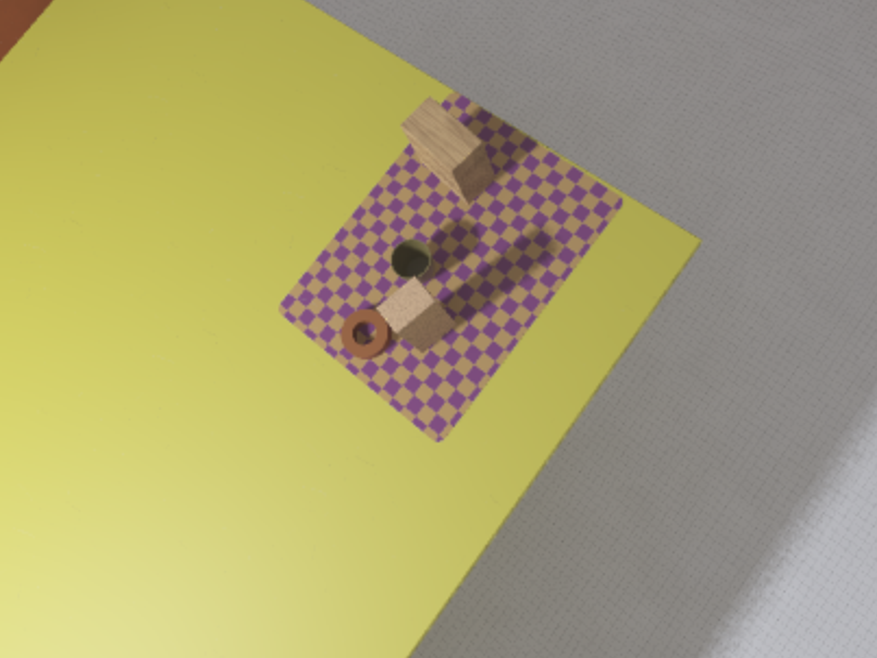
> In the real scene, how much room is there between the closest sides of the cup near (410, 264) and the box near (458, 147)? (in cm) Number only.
8.3
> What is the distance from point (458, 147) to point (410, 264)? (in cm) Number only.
18.2
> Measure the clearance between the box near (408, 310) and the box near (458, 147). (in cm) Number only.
13.8
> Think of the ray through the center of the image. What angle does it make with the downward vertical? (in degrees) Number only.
17
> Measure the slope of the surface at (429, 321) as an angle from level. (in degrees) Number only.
89
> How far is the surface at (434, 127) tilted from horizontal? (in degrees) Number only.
0
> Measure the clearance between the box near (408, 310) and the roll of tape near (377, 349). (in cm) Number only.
1.8
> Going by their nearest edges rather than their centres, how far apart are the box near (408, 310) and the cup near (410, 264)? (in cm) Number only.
2.4
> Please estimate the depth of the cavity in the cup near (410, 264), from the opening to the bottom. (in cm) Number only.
5.2
